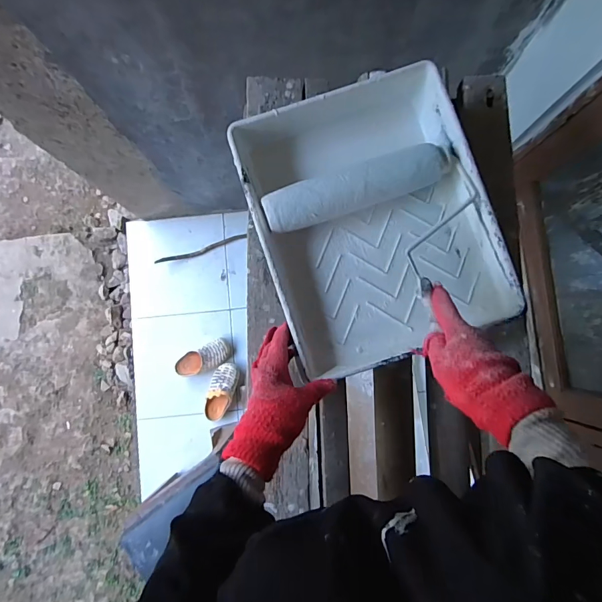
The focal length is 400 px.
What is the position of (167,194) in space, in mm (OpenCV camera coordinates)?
(-486, -386, 1452)

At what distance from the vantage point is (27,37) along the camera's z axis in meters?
0.68

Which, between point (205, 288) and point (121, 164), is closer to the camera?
point (121, 164)

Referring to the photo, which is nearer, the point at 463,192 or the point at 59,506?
the point at 463,192

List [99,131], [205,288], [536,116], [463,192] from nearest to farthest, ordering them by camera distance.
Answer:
[463,192] → [536,116] → [99,131] → [205,288]

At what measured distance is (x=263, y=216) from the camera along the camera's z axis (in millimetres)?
504

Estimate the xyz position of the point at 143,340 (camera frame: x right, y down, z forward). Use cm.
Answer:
(-63.5, 15.8, 160.9)

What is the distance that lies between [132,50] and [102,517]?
1.74 metres

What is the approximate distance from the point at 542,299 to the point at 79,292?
173.1 cm

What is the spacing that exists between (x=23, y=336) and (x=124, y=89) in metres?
1.35

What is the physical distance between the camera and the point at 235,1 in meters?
0.65

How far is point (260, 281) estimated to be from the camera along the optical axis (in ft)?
1.84

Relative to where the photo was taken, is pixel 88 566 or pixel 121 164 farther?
pixel 88 566

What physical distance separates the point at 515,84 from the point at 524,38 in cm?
9.5

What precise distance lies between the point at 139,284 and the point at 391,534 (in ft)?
5.14

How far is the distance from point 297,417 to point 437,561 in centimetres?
21.8

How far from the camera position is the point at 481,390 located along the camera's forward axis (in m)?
0.35

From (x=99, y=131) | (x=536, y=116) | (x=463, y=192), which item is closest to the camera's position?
(x=463, y=192)

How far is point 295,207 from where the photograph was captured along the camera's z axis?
1.617 feet

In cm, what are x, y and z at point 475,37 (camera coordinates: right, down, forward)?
(34.7, -52.2, 79.1)

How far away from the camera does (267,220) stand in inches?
19.85

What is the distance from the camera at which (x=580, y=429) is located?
2.643 feet

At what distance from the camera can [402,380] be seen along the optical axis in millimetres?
562
